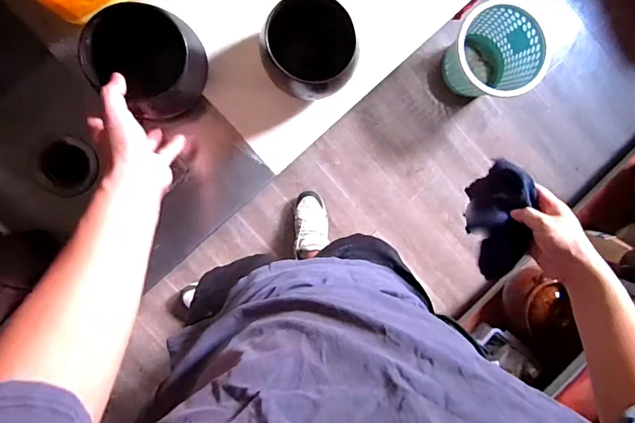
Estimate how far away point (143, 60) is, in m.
0.519
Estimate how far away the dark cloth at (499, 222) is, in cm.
68.1
